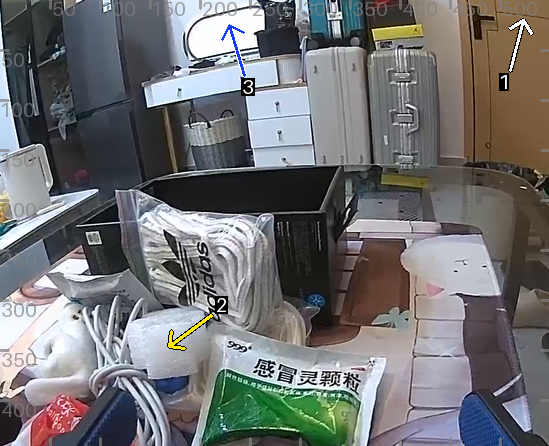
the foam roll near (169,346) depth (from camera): 0.147 meters
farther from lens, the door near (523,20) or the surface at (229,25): The surface at (229,25)
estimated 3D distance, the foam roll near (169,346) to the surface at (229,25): 2.525 meters
